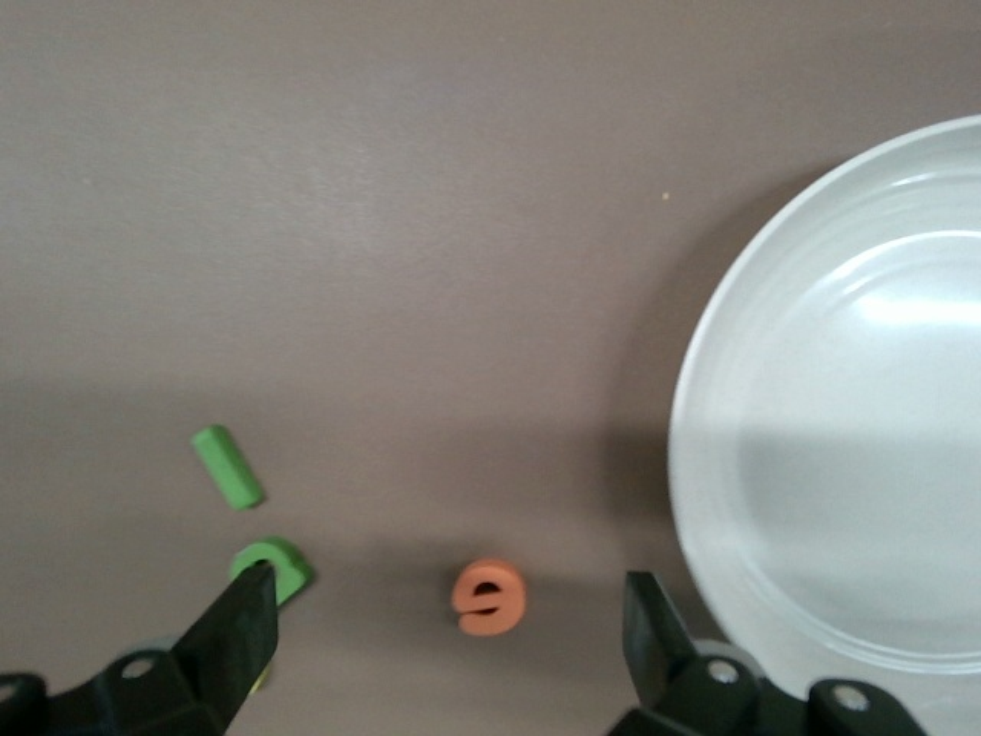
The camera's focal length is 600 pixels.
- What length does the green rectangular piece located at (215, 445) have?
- about 0.032m
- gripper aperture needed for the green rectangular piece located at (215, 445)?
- about 0.012m
